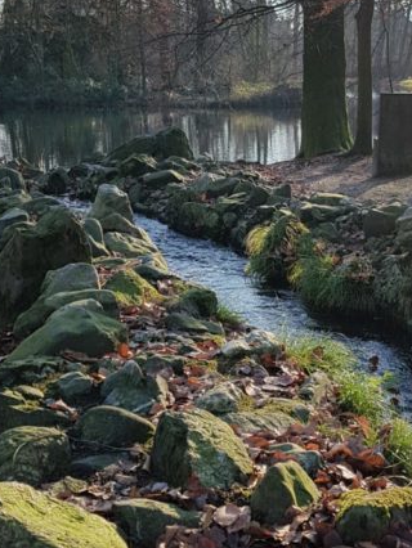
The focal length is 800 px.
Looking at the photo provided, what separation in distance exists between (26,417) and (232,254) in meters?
6.92

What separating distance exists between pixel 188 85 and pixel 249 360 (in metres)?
26.8

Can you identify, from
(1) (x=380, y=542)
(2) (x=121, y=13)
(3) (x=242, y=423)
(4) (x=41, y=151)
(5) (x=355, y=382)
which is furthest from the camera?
(4) (x=41, y=151)

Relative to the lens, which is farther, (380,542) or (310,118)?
(310,118)

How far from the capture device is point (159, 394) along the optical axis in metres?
5.05

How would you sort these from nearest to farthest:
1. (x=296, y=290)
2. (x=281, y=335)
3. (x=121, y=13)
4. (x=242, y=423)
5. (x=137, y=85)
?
(x=242, y=423), (x=281, y=335), (x=296, y=290), (x=121, y=13), (x=137, y=85)

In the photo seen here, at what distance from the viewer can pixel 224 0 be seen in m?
16.5

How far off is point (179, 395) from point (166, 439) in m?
0.92

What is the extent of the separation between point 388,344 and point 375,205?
3730 mm

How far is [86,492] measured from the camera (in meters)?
4.00

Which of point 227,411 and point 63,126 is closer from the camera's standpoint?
point 227,411

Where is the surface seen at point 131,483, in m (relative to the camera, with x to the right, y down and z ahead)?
(-0.35, 1.04, 4.11)

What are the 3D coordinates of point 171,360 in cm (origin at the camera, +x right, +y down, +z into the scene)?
(-22, 60, 567)

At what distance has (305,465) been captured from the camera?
425 cm

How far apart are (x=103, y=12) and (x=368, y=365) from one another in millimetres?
10248

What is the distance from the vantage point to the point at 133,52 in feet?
46.9

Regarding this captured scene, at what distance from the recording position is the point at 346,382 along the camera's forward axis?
5883mm

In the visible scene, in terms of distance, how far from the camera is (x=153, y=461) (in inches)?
167

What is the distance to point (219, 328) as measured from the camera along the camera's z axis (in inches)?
272

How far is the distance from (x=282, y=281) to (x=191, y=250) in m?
2.30

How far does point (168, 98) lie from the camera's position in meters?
36.7

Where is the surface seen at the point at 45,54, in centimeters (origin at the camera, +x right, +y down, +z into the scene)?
(-780, -1087, 4039)
